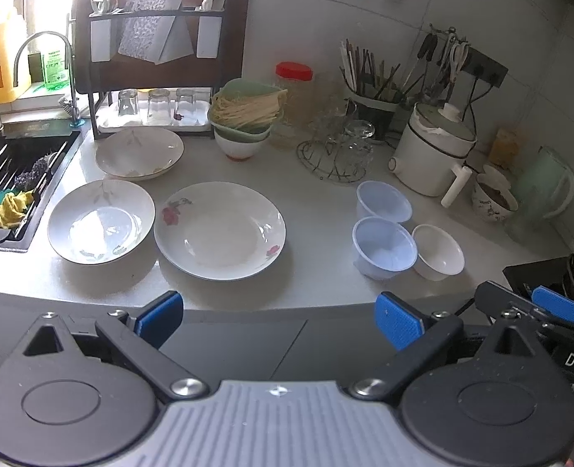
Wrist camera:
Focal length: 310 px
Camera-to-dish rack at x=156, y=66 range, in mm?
552 mm.
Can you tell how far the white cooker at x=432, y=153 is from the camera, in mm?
633 mm.
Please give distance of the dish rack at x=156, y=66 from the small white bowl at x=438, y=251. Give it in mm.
700 mm.
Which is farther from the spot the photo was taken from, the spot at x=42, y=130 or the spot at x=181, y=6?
The spot at x=42, y=130.
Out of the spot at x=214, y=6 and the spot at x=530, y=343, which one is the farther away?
The spot at x=214, y=6.
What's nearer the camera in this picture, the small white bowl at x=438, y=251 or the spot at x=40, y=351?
The spot at x=40, y=351.
